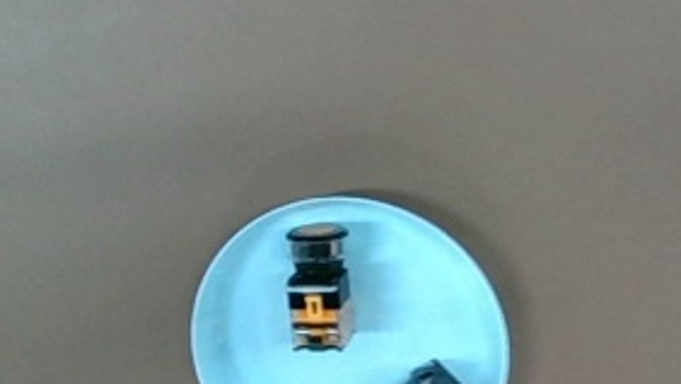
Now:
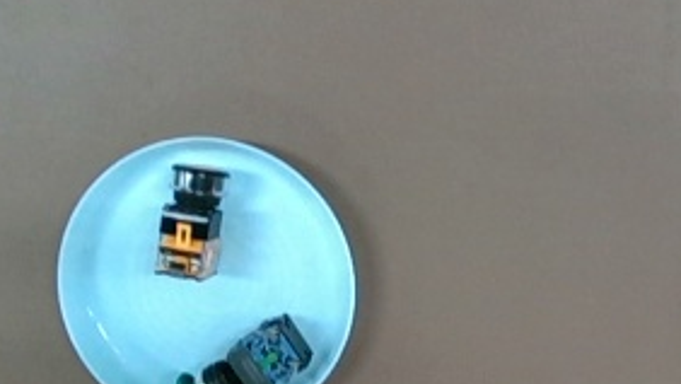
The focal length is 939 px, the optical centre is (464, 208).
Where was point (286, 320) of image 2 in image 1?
[436, 367]
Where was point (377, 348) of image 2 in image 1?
[538, 378]
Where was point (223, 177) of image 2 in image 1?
[341, 237]
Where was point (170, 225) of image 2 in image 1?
[298, 300]
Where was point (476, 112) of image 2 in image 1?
[600, 111]
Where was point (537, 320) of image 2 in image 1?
out of view
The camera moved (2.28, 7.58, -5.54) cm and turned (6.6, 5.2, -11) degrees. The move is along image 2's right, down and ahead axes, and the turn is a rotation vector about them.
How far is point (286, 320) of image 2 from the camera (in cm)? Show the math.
Match in image 1: (436, 367)
Lens distortion: small
Corrected for the turn = (436, 367) rotated by (-6.6, -5.2, 11) degrees = (307, 465)
Shift in y = 465 − 320 = 145 px
Pixels from centre = 465 − 208 = 257 px
Depth = (focal length × move down − pixels from centre × move ahead) / shift = (939 × 7.58 − 257 × (-5.54)) / 145 = (7117.62 − (-1423.78)) / 145 = 8541.4 / 145 = 58.9 cm
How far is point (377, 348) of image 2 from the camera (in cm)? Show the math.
Match in image 1: (538, 378)
Lens distortion: small
Corrected for the turn = (538, 378) rotated by (-6.6, -5.2, 11) degrees = (409, 495)
Shift in y = 495 − 348 = 147 px
Pixels from centre = 495 − 208 = 287 px
Depth = (focal length × move down − pixels from centre × move ahead) / shift = (939 × 7.58 − 287 × (-5.54)) / 147 = (7117.62 − (-1589.98)) / 147 = 8707.6 / 147 = 59.2 cm
